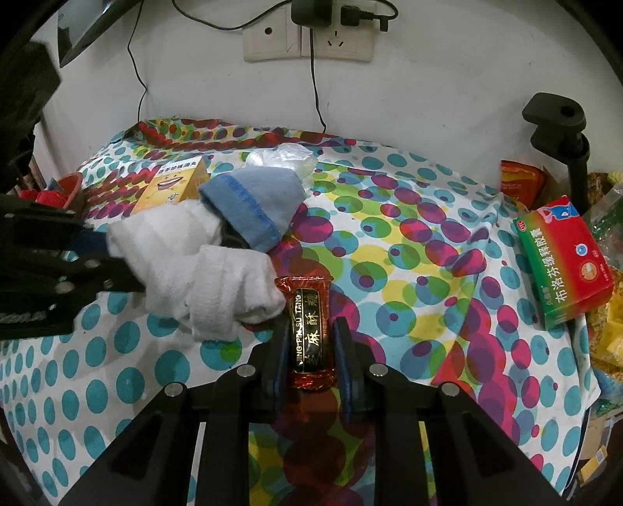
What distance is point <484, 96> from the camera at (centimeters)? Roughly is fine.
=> 16 cm.
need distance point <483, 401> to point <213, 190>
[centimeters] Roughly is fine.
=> 21 cm.
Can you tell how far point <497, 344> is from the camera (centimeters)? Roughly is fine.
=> 12 cm.
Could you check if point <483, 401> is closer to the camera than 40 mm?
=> No.
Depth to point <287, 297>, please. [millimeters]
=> 119 mm.
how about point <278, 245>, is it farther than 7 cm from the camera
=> Yes.
